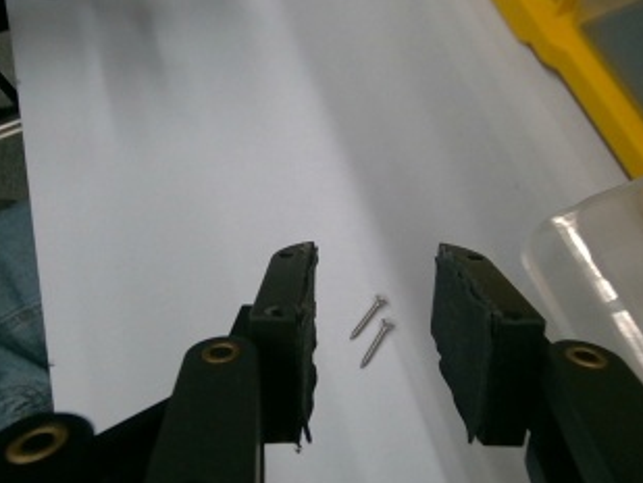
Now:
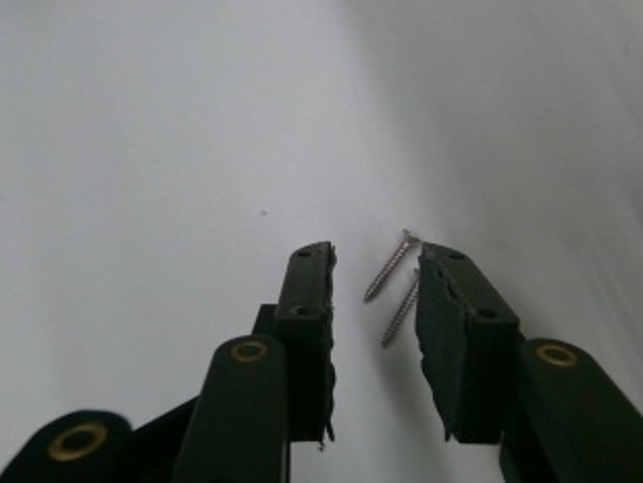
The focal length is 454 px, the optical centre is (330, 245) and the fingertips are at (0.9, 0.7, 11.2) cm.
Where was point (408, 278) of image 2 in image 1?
[378, 325]
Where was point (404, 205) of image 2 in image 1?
[376, 277]
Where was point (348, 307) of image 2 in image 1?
[338, 342]
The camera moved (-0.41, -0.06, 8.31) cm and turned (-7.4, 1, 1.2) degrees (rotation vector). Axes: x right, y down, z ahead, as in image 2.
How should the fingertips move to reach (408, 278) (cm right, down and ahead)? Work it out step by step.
Match in image 1: (378, 325)
Lens distortion: small
Without the rotation = (378, 325) rotated by (7.4, -1, -1.2) degrees = (370, 265)
Parallax in x = 370 − 408 = -38 px
Pixels from centre = 370 − 330 = 40 px
Depth = (focal length × move right − pixels from centre × move ahead) ÷ parallax = (454 × (-0.41) − 40 × 8.31) ÷ (-38) = (-186.14 − 332.4) ÷ (-38) = -518.54 ÷ (-38) = 13.6 cm
Right of the camera = (x − centre x) × depth ÷ focal length = (408 − 330) × 13.6 ÷ 454 = 2.3 cm
Down from the camera = (y − centre y) × depth ÷ focal length = (278 − 245) × 13.6 ÷ 454 = 1.0 cm
From the fingertips = (right, down, depth) − fingertips = (2.3, 1.0, 13.6) − (0.9, 0.7, 11.2) = (1.4, 0.3, 2.4) cm
Between the fingers? no
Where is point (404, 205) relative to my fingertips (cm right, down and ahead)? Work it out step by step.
Match in image 1: (376, 277)
Lens distortion: small
Without the rotation = (376, 277) rotated by (7.4, -1, -1.2) degrees = (368, 217)
Parallax in x = 368 − 404 = -36 px
Pixels from centre = 368 − 330 = 38 px
Depth = (focal length × move right − pixels from centre × move ahead) ÷ parallax = (454 × (-0.41) − 38 × 8.31) ÷ (-36) = (-186.14 − 315.78) ÷ (-36) = -501.92 ÷ (-36) = 13.9 cm
Right of the camera = (x − centre x) × depth ÷ focal length = (404 − 330) × 13.9 ÷ 454 = 2.3 cm
Down from the camera = (y − centre y) × depth ÷ focal length = (205 − 245) × 13.9 ÷ 454 = -1.2 cm
From the fingertips = (right, down, depth) − fingertips = (2.3, -1.2, 13.9) − (0.9, 0.7, 11.2) = (1.4, -1.9, 2.7) cm
Between the fingers? no
